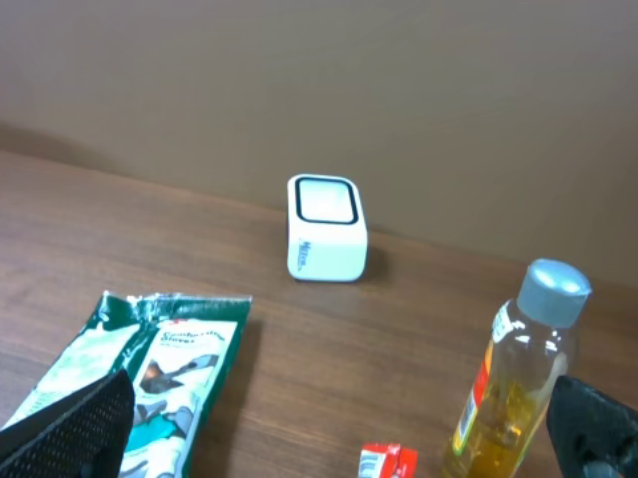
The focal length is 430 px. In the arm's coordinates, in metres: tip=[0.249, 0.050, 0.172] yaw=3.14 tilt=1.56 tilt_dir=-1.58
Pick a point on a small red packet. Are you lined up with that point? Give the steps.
Small red packet: at (388, 460)
Spot straight below the gripper: below the picture
Error right in the picture ≈ 0.049 m
Error up in the picture ≈ 0.100 m
Picture right, in the arm's axes = (cos(yaw), sin(yaw)) = (cos(3.14), sin(3.14)) = (-1.000, 0.002)
Picture up, in the arm's axes = (-sin(yaw), cos(yaw)) = (-0.002, -1.000)
Move = error right × picture right + error up × picture up = 0.049 × (-1.000, 0.002) + 0.100 × (-0.002, -1.000) = (-0.049, -0.100) m
Target = tip + move = (0.249, 0.050) + (-0.049, -0.100) = (0.200, -0.050) m
Length of the move = √((-0.049)² + (-0.100)²) = 0.111 m
Lined up (within 0.02 m)? 0.111 ≥ 0.02, so no
